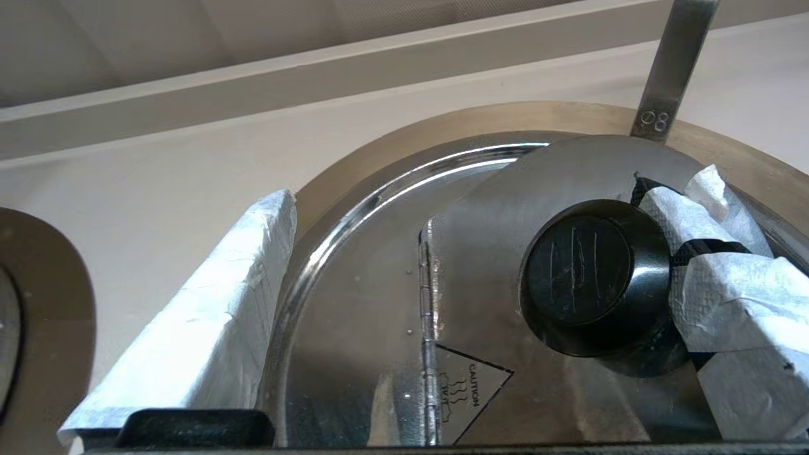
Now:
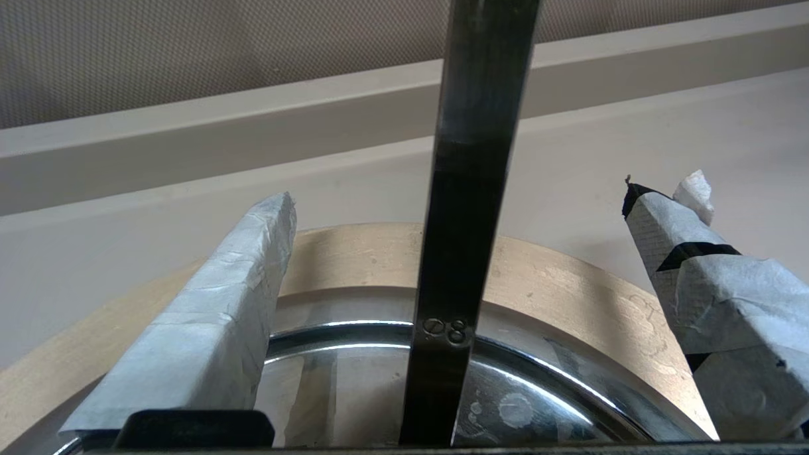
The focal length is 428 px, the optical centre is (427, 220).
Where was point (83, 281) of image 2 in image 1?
[386, 123]
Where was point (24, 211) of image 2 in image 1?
[343, 91]
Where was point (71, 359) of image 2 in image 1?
[404, 144]
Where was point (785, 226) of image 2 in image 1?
out of view
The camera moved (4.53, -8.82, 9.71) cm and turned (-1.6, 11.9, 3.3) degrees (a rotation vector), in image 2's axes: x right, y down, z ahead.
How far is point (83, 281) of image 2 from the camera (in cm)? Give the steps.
Match in image 1: (386, 123)
Lens distortion: small
With the camera's turn undone = (386, 123) rotated by (1.6, -11.9, -3.3) degrees = (286, 111)
Parallax in x = 286 - 83 = 203 px
Pixels from centre = 286 - 427 = -141 px
Depth = (focal length * move right - pixels from centre * move ahead) / parallax = (428 * 4.53 - (-141) * 9.71) / 203 = (1938.84 - (-1369.11)) / 203 = 3307.95 / 203 = 16.3 cm
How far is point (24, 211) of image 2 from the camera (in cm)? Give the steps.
Match in image 1: (343, 91)
Lens distortion: small
With the camera's turn undone = (343, 91) rotated by (1.6, -11.9, -3.3) degrees = (236, 77)
Parallax in x = 236 - 24 = 212 px
Pixels from centre = 236 - 427 = -191 px
Depth = (focal length * move right - pixels from centre * move ahead) / parallax = (428 * 4.53 - (-191) * 9.71) / 212 = (1938.84 - (-1854.61)) / 212 = 3793.45 / 212 = 17.9 cm
